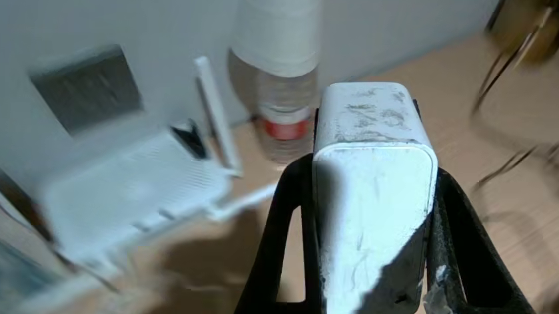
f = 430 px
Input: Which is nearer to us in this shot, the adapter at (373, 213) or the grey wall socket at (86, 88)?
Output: the adapter
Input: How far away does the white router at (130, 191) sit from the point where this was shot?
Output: 568 mm
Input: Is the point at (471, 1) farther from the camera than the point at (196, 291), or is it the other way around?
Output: the point at (471, 1)
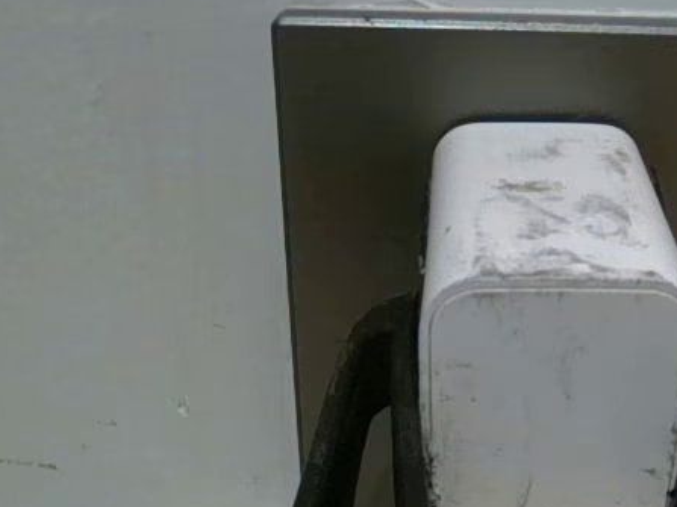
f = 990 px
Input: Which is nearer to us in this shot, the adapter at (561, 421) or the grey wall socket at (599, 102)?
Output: the adapter
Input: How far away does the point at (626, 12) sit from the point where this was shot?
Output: 136 mm
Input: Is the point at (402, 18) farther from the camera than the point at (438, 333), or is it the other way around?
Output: the point at (402, 18)
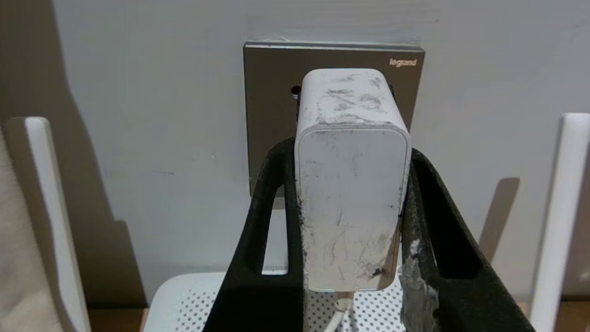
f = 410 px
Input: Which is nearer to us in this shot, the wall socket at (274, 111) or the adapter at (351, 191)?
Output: the adapter
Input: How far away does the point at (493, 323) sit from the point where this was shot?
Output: 70 mm
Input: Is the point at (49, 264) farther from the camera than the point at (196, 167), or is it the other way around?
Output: the point at (196, 167)
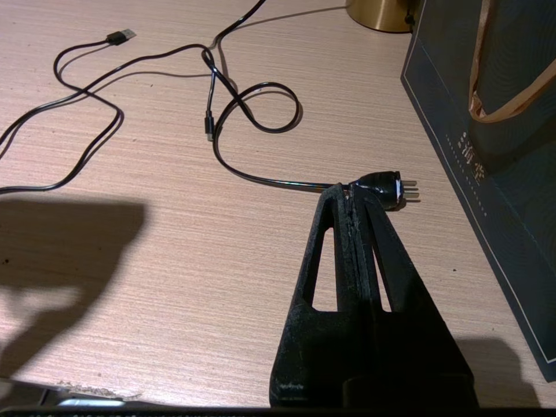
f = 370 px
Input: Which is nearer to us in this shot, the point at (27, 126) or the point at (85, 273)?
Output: the point at (85, 273)
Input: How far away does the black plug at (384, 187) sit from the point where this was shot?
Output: 318 mm
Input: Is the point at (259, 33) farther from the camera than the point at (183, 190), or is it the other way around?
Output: the point at (259, 33)
